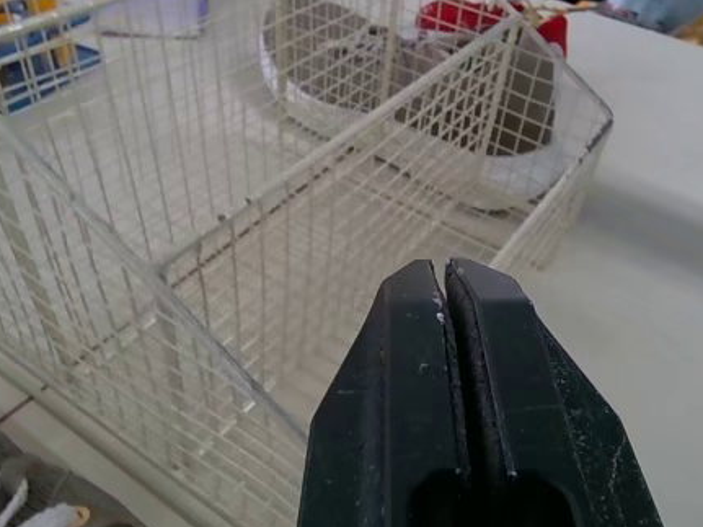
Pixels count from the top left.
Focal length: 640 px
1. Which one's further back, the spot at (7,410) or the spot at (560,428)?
The spot at (7,410)
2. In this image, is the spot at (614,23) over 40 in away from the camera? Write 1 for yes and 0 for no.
0
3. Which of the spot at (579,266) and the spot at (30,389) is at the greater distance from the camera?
The spot at (579,266)
